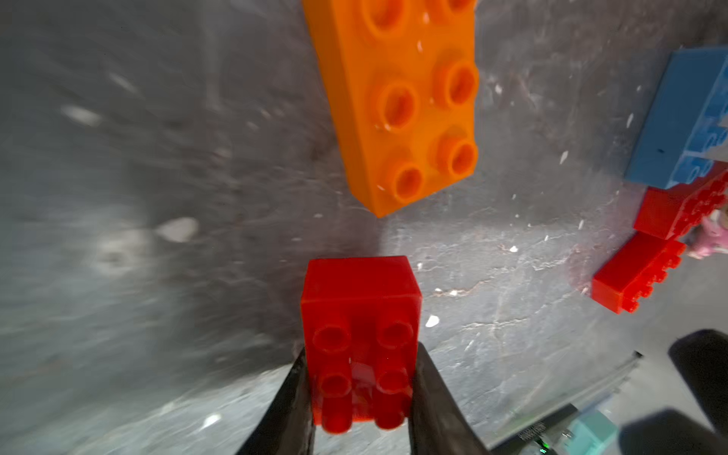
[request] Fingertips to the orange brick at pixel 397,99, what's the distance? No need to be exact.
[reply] 0.09 meters.
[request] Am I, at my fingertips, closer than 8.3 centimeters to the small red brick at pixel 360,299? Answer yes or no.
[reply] yes
